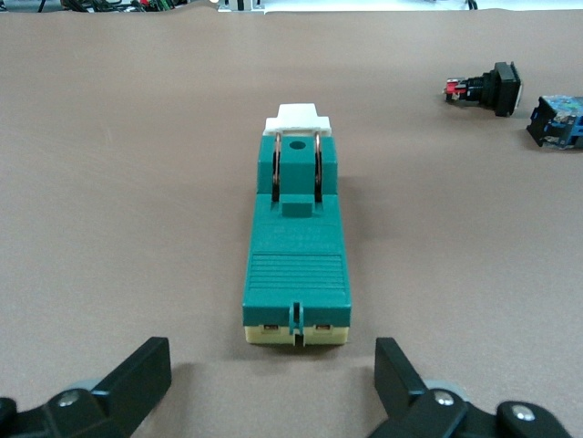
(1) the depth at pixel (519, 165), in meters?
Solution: roughly 0.264 m
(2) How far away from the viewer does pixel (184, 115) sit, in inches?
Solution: roughly 12.7 in
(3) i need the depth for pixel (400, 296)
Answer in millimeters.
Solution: roughly 175 mm
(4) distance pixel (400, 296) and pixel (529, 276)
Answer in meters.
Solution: roughly 0.073 m
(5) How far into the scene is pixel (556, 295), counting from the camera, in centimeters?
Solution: roughly 17.6 cm
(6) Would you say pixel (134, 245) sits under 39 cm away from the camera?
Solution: yep
